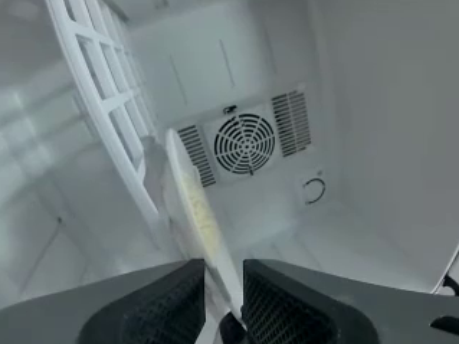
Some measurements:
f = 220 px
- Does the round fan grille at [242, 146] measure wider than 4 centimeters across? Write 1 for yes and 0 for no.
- 1
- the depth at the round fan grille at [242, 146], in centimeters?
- Close to 27.2 centimeters.
